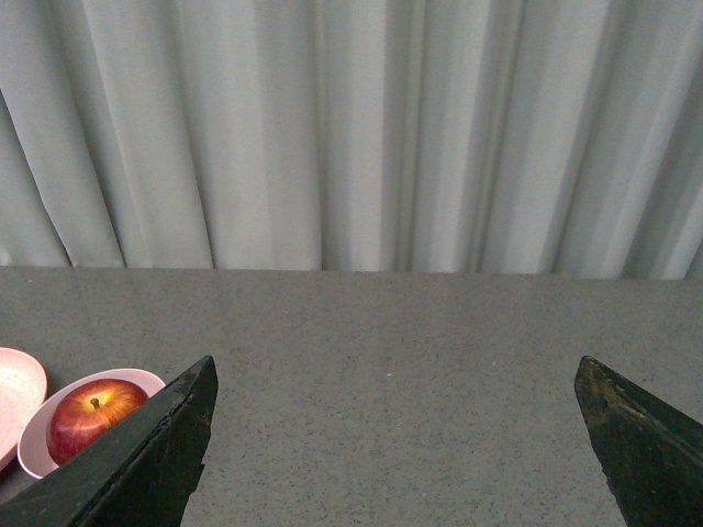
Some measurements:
Q: Tell which is farther away: the spot at pixel (79, 486) or the spot at pixel (152, 49).
A: the spot at pixel (152, 49)
Q: Which one is closer to the lens, the spot at pixel (303, 486) or the spot at pixel (311, 328), in this image?
A: the spot at pixel (303, 486)
Q: Can you tell if the spot at pixel (344, 189) is closer to the camera than the spot at pixel (182, 26)? True or false?
A: false
Q: From the camera, how far is the spot at pixel (78, 32) (inches)? Round it. Don't use digits.
A: twenty-one inches
Q: Based on this photo, what's the distance between the spot at pixel (78, 32) and the spot at pixel (311, 328) (inches)? Round it. Don't use digits.
A: nineteen inches
